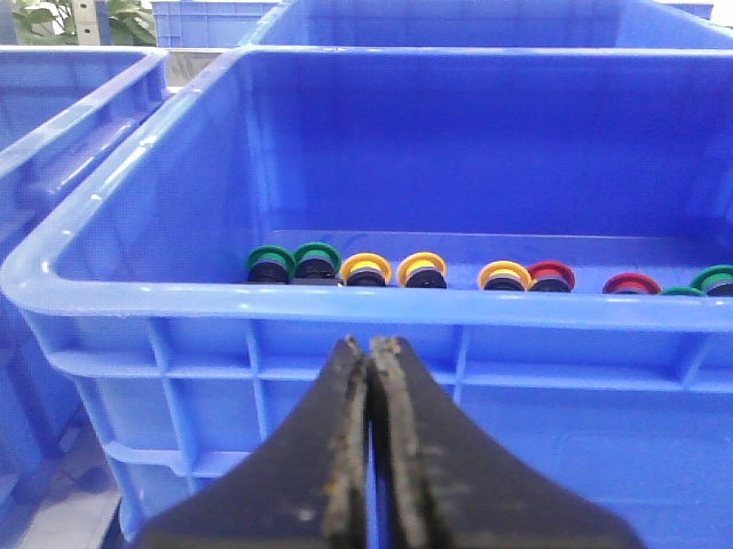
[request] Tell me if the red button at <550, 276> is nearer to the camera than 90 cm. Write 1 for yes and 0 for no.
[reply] 1
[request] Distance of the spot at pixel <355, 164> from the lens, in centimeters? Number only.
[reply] 47.6
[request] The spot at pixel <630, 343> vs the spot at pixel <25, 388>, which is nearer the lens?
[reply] spot at pixel <630, 343>
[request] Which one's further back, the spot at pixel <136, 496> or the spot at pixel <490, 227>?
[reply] spot at pixel <490, 227>
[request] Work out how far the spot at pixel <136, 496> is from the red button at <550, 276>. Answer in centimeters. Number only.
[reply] 29.8
